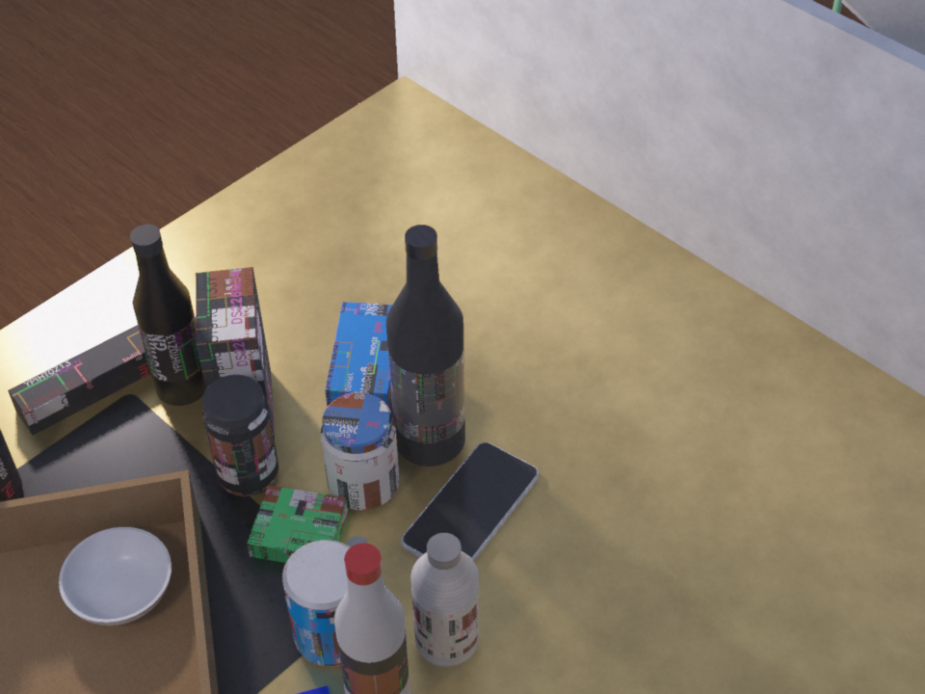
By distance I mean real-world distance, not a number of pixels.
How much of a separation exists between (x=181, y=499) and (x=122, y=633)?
0.469ft

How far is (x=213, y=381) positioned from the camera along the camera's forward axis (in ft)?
4.74

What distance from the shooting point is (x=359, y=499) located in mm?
1449

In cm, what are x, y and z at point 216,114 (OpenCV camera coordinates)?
(-56.2, -53.1, 325.7)

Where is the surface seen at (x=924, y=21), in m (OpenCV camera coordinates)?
(0.617, -0.434, 1.907)

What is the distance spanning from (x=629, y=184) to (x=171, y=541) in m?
0.69

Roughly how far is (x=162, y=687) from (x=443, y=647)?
266 millimetres

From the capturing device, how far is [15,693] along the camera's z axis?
133.2cm

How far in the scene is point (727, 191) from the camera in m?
1.60

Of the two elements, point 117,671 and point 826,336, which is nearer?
point 117,671

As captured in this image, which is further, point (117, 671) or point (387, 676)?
point (117, 671)

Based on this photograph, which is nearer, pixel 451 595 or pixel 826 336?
pixel 451 595

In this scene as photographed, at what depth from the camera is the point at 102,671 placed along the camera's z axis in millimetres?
1346

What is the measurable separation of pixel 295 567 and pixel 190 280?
51.3 centimetres

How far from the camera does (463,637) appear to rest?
131.9cm

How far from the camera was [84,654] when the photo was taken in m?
1.36

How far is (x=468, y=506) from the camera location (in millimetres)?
1461
